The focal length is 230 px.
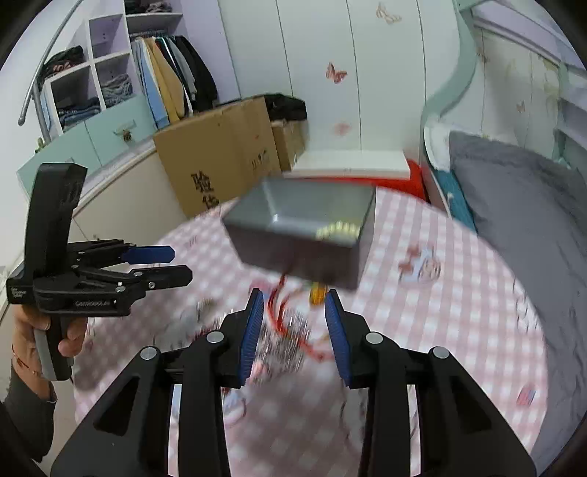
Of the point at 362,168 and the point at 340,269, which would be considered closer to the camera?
the point at 340,269

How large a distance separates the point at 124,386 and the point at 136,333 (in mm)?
219

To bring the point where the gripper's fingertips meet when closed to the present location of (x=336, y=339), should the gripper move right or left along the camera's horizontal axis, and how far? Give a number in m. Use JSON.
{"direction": "right", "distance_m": 0.018}

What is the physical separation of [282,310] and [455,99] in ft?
4.573

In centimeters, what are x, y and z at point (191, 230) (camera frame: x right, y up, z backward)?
(-16.2, 1.3, -34.0)

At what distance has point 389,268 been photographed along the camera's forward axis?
8.75 inches

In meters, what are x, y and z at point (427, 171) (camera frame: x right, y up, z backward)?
(0.709, 0.353, -1.001)

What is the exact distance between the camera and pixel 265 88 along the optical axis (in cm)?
117.0

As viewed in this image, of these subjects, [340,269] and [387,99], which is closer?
[340,269]

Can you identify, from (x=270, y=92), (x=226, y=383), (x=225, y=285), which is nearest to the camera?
(x=226, y=383)

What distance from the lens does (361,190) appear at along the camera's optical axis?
233mm

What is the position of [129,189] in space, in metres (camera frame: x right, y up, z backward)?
(-0.694, 0.210, -0.765)

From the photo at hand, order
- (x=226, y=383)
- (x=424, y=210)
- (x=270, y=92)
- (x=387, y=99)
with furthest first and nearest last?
(x=270, y=92) → (x=387, y=99) → (x=424, y=210) → (x=226, y=383)

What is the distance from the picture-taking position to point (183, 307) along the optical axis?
0.229m

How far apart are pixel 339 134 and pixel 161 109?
3.336ft

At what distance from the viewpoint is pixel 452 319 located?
16.1cm

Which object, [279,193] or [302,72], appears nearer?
[279,193]

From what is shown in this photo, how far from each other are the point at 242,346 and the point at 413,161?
1.448 m

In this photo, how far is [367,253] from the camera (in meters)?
0.223

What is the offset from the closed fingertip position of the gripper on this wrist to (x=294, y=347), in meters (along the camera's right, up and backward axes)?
(0.000, -0.056, -0.049)

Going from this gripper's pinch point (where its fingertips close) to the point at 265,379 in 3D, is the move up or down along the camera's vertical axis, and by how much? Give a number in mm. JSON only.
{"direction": "down", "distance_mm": 79}

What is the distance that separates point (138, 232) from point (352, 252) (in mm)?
989

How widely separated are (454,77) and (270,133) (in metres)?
1.073

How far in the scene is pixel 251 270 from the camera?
256 millimetres

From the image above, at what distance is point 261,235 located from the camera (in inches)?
8.17

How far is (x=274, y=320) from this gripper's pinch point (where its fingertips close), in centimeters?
8.4

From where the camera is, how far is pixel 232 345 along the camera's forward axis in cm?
7.4
